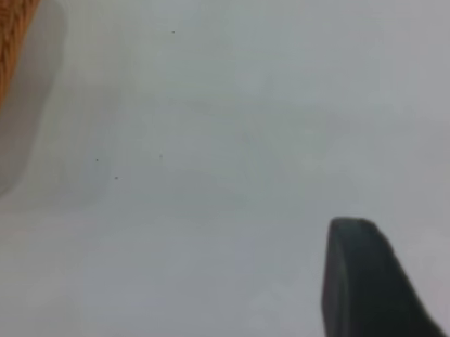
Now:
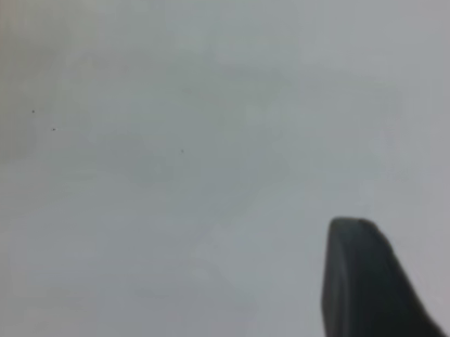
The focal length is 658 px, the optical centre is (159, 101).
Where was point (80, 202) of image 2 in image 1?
[144, 251]
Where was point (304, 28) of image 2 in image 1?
[361, 77]
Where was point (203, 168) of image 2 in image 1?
[264, 218]
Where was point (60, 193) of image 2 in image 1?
[124, 242]
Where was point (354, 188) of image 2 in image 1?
[418, 239]
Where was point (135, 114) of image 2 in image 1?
[195, 164]
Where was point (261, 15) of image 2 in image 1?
[318, 65]
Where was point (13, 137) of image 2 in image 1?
[79, 187]
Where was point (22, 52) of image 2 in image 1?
[86, 105]
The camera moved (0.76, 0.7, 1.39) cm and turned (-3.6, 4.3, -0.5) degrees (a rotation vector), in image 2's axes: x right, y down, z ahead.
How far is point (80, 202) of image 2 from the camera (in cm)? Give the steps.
Match in image 1: (144, 251)
Lens distortion: small
Corrected for the turn = (144, 251) rotated by (3.6, -4.3, 0.5) degrees = (94, 208)
Parallax in x = 94 - 80 = 14 px
Pixels from centre = 94 - 159 = -65 px
Depth = (focal length · move right - pixels from centre · move ahead) / parallax = (658 · 0.76 - (-65) · 1.39) / 14 = (500.08 - (-90.35)) / 14 = 590.43 / 14 = 42.2 cm
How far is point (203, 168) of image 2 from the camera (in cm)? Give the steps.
Match in image 1: (264, 218)
Lens distortion: small
Corrected for the turn = (264, 218) rotated by (3.6, -4.3, 0.5) degrees = (212, 176)
Parallax in x = 212 - 203 = 9 px, too small to triangulate
Depth ≈ 45.3 cm
